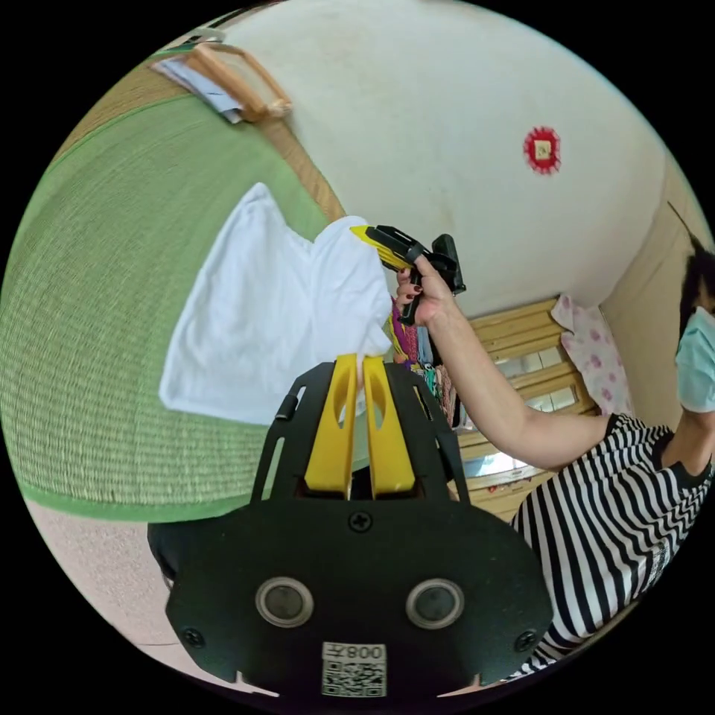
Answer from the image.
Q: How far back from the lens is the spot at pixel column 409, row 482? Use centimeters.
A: It's about 6.2 cm away.
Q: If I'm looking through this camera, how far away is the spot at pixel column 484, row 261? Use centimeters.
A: The camera is 150.8 cm from the spot at pixel column 484, row 261.
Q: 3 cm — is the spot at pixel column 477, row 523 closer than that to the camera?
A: No.
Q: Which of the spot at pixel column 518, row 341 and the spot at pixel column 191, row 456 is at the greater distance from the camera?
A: That would be the spot at pixel column 518, row 341.
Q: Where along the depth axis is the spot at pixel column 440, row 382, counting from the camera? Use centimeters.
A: The depth is 130.2 cm.
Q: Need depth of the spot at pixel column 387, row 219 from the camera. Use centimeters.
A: I'd say 116.0 cm.
